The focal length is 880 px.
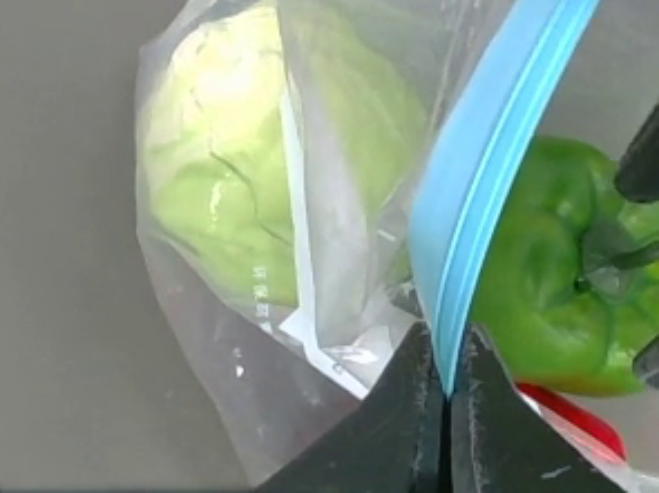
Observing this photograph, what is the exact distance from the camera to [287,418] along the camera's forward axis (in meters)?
0.318

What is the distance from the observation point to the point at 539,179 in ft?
0.779

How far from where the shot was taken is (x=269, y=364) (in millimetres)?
319

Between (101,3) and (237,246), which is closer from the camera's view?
(237,246)

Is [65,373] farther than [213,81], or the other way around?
[65,373]

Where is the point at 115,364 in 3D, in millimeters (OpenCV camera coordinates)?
(-75, 42, 323)

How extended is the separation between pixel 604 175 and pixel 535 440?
16.2 cm

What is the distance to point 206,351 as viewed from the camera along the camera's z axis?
0.325 m

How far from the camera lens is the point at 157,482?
31.8 cm

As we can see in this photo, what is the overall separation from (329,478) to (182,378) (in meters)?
0.245

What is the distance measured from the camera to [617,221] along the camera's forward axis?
9.40 inches

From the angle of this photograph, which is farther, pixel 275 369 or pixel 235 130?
pixel 275 369

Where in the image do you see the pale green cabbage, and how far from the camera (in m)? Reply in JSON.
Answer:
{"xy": [242, 155], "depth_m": 0.249}

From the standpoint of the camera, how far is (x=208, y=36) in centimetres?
26.1

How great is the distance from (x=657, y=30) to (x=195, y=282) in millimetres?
215

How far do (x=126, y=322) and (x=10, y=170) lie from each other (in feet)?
0.228

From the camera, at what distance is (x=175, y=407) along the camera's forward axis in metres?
0.322

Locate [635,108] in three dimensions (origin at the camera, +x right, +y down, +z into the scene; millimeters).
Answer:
(126, -57, 347)
